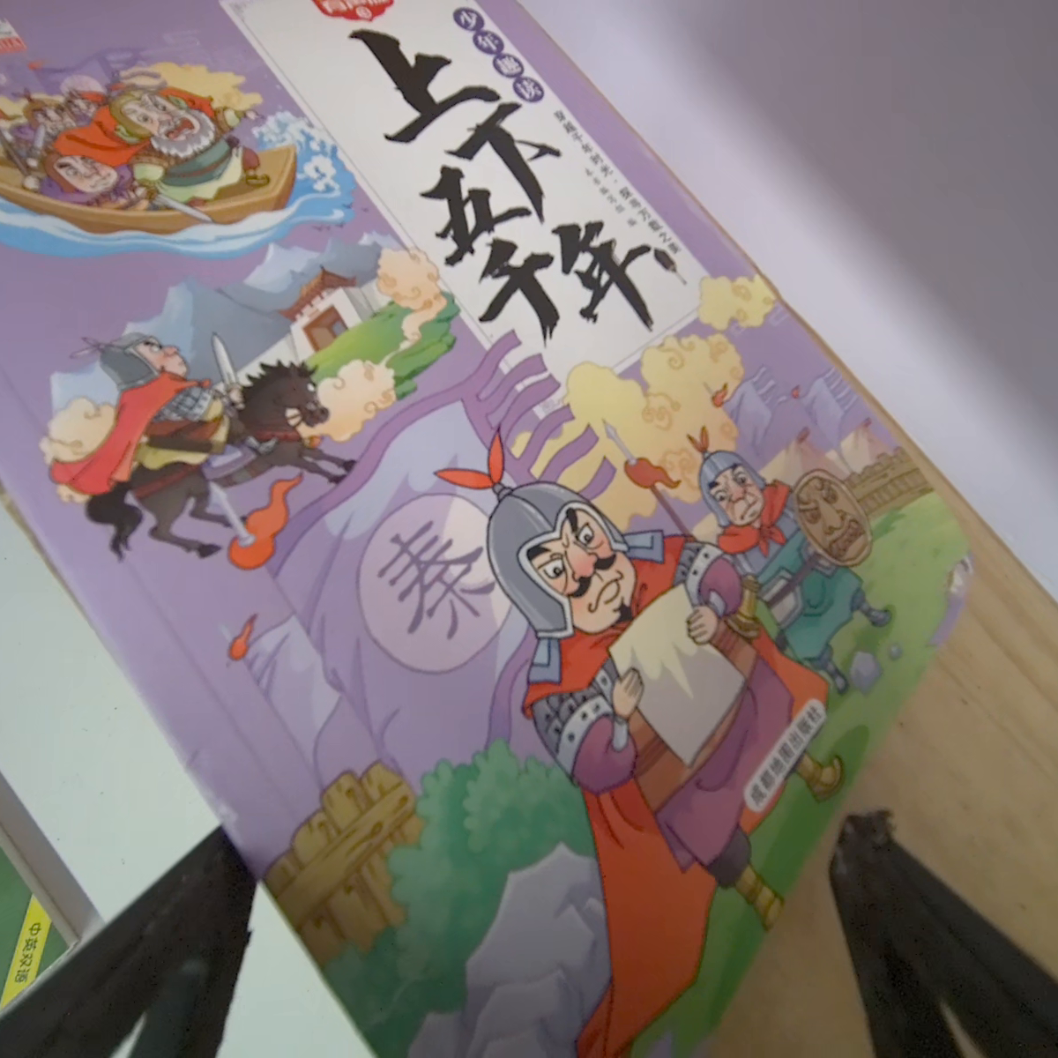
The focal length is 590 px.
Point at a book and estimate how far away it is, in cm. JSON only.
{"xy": [385, 391], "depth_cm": 12.3}
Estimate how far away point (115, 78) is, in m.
0.130
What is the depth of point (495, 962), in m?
0.093
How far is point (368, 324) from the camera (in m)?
0.127
